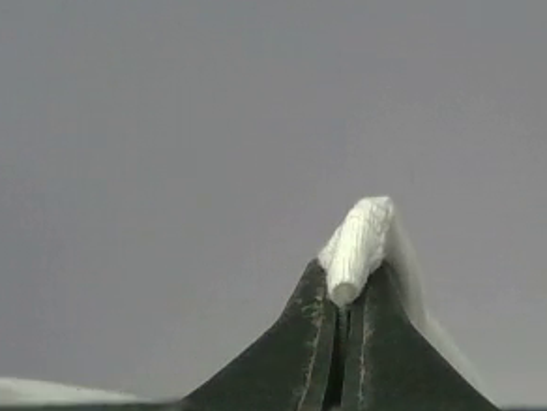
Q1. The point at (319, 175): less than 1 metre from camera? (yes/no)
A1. yes

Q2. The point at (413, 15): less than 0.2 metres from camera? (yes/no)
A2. no

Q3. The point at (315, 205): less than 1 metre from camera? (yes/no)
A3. yes

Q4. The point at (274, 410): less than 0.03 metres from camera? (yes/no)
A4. no

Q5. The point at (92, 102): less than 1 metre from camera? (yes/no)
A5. yes

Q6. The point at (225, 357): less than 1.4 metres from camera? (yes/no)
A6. yes

